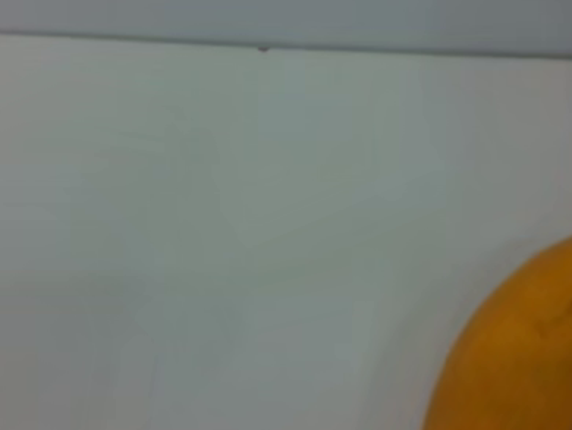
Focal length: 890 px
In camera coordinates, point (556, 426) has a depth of 20.4 centimetres.
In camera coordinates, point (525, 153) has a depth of 28.4 centimetres.
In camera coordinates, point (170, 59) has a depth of 34.1 centimetres.
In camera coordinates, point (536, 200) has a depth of 27.4 centimetres.
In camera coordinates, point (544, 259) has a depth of 22.9 centimetres.
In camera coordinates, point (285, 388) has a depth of 25.5 centimetres.
